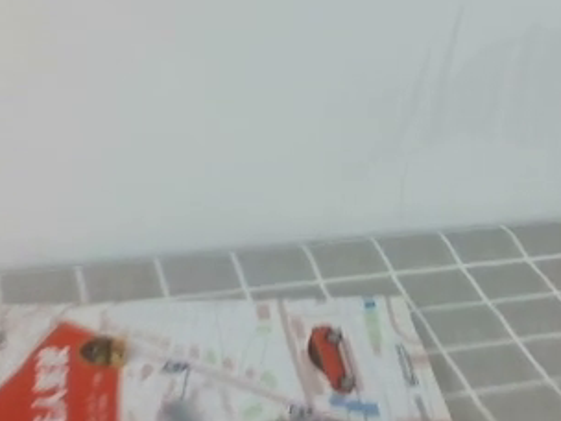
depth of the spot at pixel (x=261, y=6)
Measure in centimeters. ~64.1 cm
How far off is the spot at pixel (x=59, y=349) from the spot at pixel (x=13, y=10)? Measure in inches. ~7.3 in
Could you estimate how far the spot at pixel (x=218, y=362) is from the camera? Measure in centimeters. ~60.3 cm
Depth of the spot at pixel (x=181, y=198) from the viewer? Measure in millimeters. ~703 mm
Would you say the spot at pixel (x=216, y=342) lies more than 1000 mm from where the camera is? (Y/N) N
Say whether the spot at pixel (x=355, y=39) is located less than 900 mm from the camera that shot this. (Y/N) Y
